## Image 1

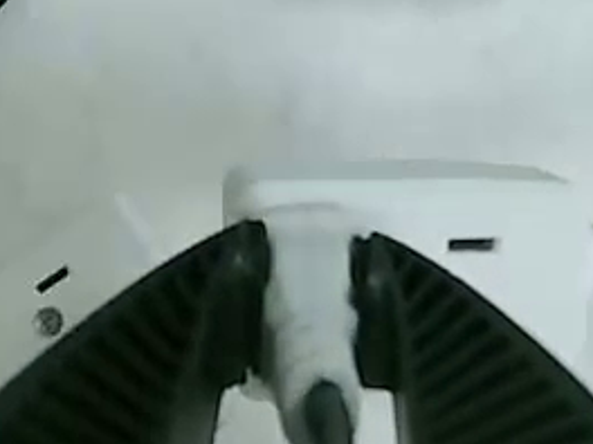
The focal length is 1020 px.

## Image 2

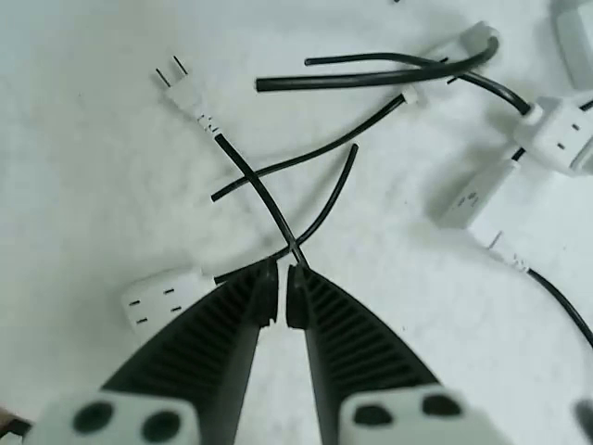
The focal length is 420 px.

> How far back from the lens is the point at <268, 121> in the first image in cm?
22.6 cm
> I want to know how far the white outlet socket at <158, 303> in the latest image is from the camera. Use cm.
26.5 cm
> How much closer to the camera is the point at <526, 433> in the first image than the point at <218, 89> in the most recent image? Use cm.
16.4 cm
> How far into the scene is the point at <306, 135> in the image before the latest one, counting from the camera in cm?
22.6 cm
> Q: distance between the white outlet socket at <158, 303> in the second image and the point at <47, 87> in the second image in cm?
15.3 cm
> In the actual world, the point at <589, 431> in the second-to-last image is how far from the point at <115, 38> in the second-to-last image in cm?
16.1 cm
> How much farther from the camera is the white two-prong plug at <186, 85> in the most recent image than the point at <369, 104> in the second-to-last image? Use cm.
3.4 cm
